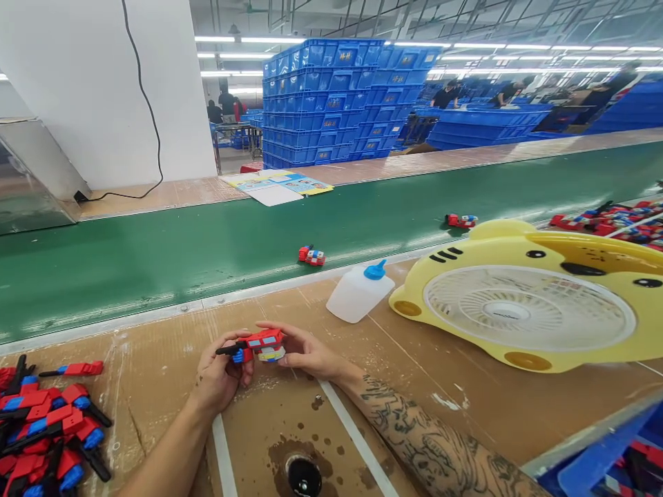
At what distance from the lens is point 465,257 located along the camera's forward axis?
40.5cm

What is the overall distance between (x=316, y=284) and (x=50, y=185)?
3.116 ft

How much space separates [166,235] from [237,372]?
2.193 feet

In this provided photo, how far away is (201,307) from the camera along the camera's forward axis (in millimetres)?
405

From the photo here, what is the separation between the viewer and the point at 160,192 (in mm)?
828

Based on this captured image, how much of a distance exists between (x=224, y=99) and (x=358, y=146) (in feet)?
17.714

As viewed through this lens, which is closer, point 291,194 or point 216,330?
point 216,330

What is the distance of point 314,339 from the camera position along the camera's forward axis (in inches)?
13.60

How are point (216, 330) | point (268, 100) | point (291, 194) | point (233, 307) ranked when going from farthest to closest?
1. point (268, 100)
2. point (291, 194)
3. point (233, 307)
4. point (216, 330)

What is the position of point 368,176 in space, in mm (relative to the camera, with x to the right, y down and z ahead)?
(184, -540, 1378)

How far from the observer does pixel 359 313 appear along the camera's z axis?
45.8 centimetres

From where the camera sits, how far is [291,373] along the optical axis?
1.175 ft

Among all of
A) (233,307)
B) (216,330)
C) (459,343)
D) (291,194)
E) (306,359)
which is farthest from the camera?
(291,194)

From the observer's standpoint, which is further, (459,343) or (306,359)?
(459,343)

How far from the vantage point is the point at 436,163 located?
5.470 feet

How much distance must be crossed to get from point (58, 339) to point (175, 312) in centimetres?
22.8

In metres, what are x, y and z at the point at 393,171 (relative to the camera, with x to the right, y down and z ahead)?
(0.327, -0.592, 1.479)

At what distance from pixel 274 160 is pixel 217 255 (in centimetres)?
119.5

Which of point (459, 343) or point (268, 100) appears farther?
point (268, 100)

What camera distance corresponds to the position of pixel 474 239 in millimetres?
398

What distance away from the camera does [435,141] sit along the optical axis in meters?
2.557

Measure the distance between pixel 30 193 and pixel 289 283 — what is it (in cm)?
90.8

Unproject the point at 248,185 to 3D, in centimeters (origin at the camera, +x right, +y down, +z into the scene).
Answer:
(-39.5, -41.1, 100.0)
